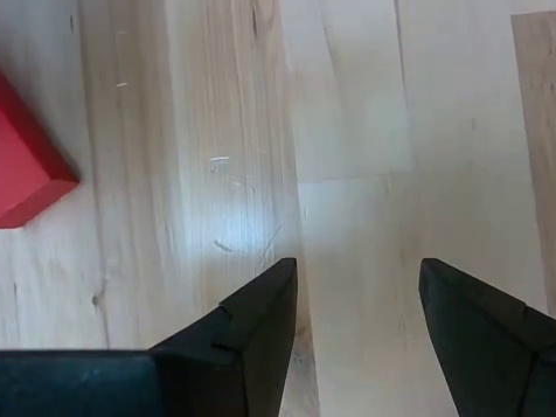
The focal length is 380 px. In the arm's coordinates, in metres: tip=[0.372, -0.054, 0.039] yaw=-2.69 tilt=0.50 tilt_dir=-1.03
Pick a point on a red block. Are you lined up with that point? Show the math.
Red block: at (12, 176)
Going straight down, the gripper lands at: (357, 274)
Gap right in the picture ≈ -0.118 m
Gap up in the picture ≈ 0.033 m
Picture right, in the arm's axes = (cos(yaw), sin(yaw)) = (cos(-2.69), sin(-2.69)) = (-0.900, -0.436)
Picture up, in the arm's axes = (-sin(yaw), cos(yaw)) = (0.436, -0.900)
Move = gap right × picture right + gap up × picture up = -0.118 × (-0.900, -0.436) + 0.033 × (0.436, -0.900) = (0.121, 0.022) m
New position = tip + move = (0.372, -0.054) + (0.121, 0.022) = (0.493, -0.032) m
Length of the move = √(0.121² + 0.022²) = 0.123 m
Lined up (within 0.02 m)? 0.123 ≥ 0.02, so no
